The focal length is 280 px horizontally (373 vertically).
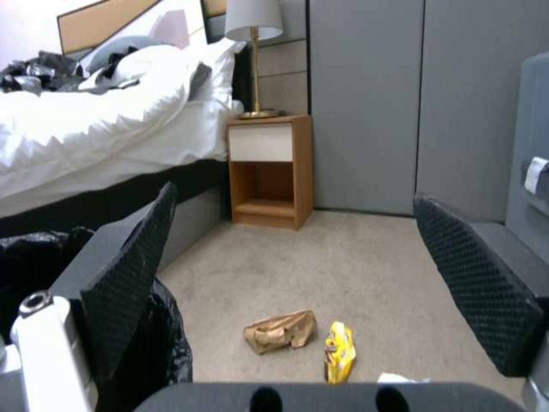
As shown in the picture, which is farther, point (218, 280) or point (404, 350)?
point (218, 280)

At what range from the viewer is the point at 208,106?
1.35 metres

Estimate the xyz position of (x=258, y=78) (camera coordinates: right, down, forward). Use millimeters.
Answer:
(-95, -570, 1633)

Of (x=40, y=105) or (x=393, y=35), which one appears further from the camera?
(x=393, y=35)

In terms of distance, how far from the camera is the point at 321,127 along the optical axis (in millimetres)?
1575

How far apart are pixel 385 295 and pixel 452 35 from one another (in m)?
0.98

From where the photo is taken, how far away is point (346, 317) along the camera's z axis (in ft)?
2.74

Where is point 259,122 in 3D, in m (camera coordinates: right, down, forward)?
(-0.077, -0.315, 1.372)

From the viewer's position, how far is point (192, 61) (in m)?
1.30

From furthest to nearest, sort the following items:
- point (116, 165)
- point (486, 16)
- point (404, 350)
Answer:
1. point (486, 16)
2. point (116, 165)
3. point (404, 350)

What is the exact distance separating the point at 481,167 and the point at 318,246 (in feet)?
2.74

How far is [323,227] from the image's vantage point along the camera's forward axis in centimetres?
144.2

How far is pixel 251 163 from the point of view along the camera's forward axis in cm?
167.0

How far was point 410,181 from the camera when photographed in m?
1.46

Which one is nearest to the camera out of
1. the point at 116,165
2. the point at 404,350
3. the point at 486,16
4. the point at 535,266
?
the point at 535,266

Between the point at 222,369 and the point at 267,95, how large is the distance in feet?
4.05

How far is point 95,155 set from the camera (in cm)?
83.6

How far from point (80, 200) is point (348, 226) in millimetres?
1136

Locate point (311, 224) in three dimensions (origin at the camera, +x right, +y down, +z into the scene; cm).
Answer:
(19.1, 6.5, 148.3)

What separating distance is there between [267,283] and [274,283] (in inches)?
1.07

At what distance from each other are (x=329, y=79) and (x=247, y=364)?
3.901 ft

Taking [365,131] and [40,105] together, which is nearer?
[40,105]

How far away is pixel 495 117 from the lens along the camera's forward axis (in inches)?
49.40
